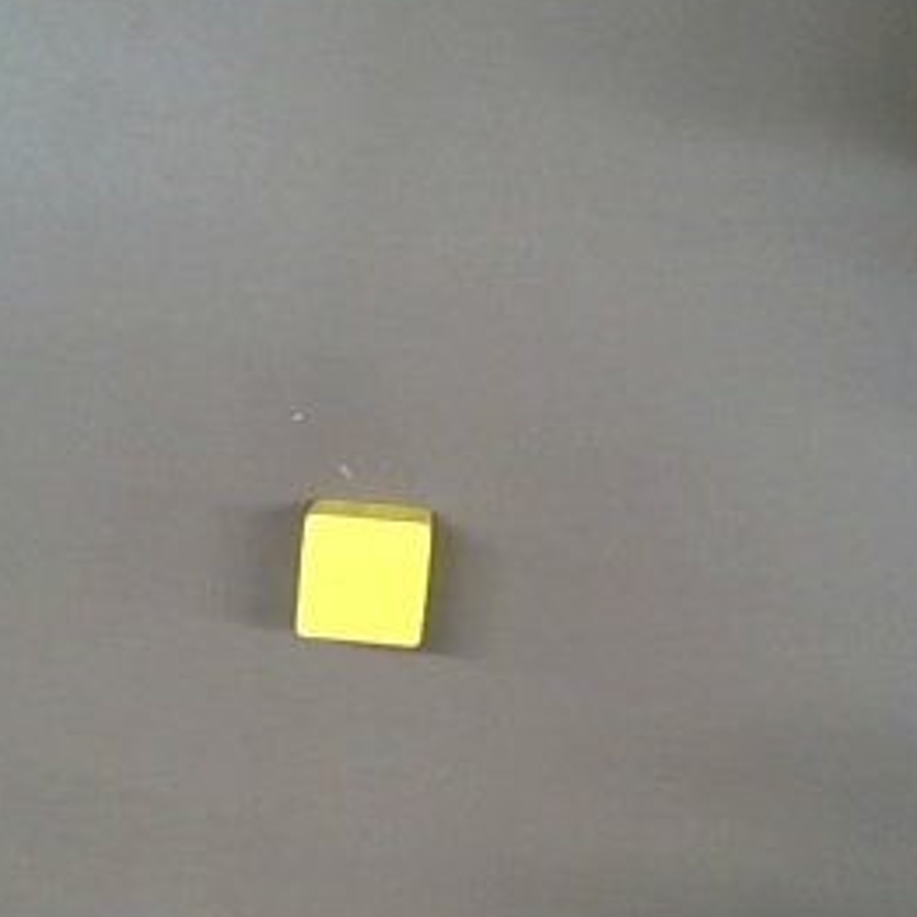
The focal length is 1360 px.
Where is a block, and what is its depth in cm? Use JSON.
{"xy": [365, 579], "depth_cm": 52.9}
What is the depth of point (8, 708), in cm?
59.3
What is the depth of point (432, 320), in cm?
55.7
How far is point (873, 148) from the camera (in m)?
0.538
